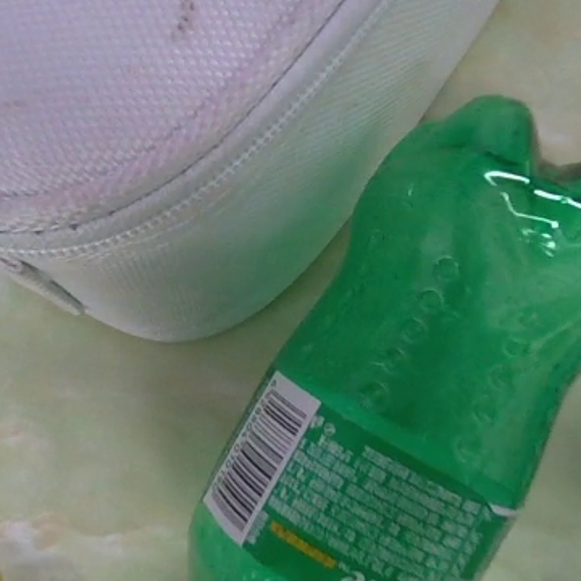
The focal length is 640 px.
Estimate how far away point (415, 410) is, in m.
0.11
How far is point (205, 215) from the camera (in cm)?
10.9
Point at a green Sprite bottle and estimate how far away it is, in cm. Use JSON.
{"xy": [430, 447], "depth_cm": 11.2}
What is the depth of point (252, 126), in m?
0.10
